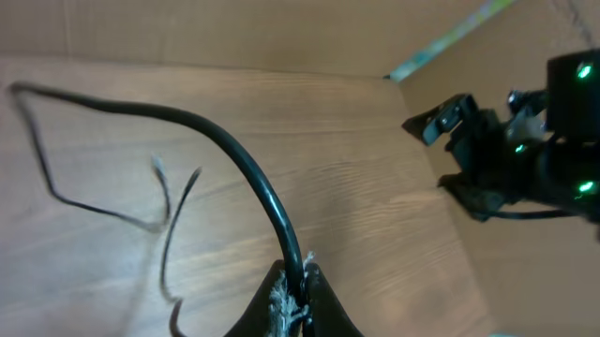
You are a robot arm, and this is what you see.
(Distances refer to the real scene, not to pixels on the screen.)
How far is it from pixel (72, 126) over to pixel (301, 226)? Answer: 439 millimeters
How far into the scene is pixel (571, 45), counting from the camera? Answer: 676 millimeters
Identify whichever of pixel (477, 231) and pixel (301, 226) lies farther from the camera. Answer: pixel (477, 231)
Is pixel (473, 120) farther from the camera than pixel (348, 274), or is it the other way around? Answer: pixel (348, 274)
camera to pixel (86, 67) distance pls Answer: 521 millimeters
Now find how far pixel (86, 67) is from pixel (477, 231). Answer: 1014 millimeters
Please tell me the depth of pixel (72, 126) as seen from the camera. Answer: 480 millimeters
